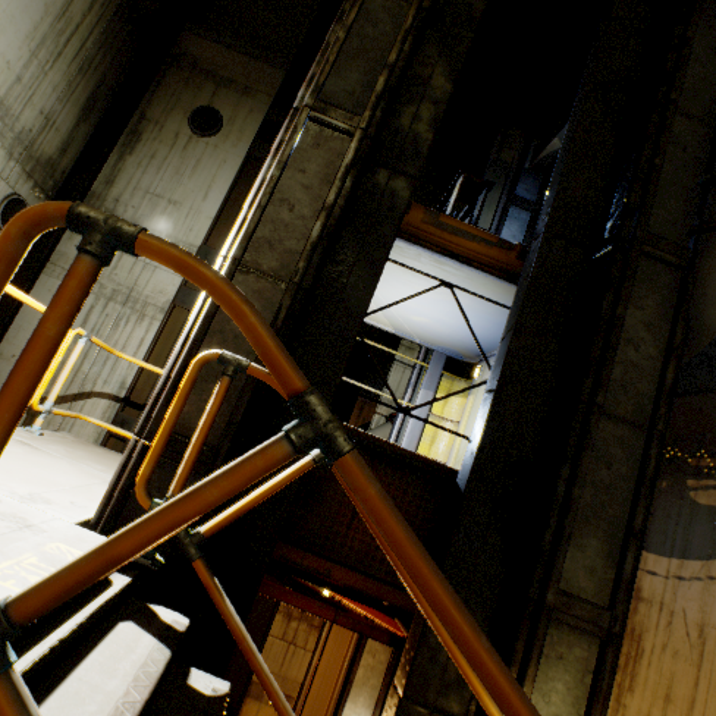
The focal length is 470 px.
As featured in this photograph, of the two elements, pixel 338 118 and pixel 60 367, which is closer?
pixel 338 118

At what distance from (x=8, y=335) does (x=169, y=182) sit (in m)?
4.85

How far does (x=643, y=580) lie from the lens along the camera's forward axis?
6.23 meters

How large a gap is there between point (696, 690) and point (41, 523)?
6.27 meters

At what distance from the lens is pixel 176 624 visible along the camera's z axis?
2678mm

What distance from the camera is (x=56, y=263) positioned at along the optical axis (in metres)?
9.79

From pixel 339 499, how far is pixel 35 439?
11.8ft

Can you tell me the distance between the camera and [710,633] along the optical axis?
5195 millimetres

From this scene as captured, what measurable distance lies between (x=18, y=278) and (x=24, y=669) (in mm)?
10588

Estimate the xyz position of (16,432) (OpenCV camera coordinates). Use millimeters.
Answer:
(-3818, 822, 4958)

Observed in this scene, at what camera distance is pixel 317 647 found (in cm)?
665

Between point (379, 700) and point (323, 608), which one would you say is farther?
point (379, 700)

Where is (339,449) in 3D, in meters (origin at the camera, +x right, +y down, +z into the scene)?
(-0.06, 0.26, 1.33)

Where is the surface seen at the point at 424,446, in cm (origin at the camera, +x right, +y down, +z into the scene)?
(98, 135, 731)

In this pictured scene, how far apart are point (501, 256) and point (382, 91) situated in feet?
6.35

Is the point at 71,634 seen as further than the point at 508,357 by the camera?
No

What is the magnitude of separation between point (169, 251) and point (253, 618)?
374 inches

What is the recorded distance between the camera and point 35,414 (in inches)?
360

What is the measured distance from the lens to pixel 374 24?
426 centimetres

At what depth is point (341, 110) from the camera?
13.1 feet

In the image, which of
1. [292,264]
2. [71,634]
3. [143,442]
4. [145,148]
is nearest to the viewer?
[71,634]

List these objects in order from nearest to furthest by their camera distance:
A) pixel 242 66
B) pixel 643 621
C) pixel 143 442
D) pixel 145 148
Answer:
1. pixel 143 442
2. pixel 643 621
3. pixel 145 148
4. pixel 242 66

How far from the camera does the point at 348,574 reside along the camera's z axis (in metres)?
4.04
